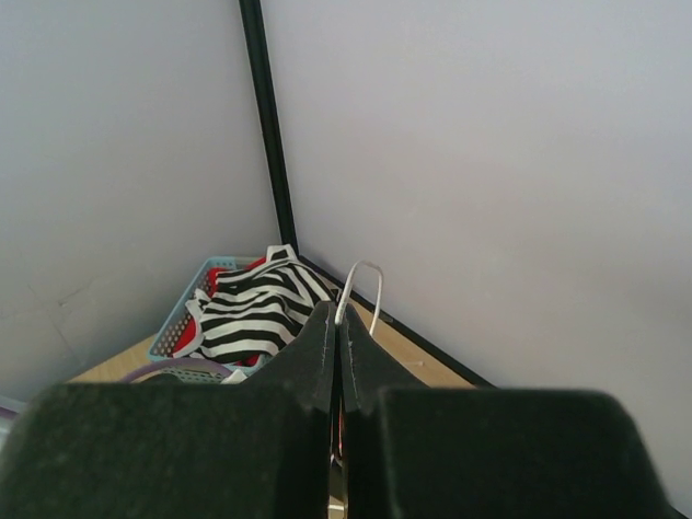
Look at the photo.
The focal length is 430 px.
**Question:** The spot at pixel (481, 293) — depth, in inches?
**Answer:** ~27.5 in

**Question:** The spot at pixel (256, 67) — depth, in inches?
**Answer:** ~34.3 in

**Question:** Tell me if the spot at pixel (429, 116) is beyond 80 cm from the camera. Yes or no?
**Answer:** no

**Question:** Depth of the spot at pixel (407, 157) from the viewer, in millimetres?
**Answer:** ~688 mm

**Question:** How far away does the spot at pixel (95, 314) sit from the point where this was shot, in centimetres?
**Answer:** ~87.7 cm

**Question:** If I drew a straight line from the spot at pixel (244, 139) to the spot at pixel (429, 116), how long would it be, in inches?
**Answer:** ~18.7 in

